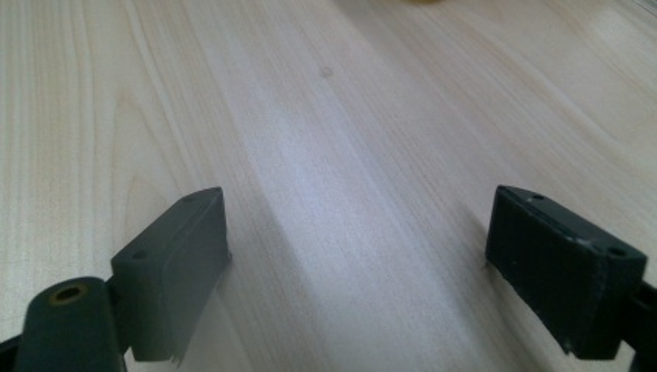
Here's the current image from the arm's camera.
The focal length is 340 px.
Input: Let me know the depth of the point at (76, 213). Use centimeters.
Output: 11.0 cm from the camera.
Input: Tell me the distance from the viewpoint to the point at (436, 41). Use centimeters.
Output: Around 14.9 cm.
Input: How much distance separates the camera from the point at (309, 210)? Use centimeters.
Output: Looks like 11.0 cm.
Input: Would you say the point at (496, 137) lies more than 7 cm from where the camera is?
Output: yes
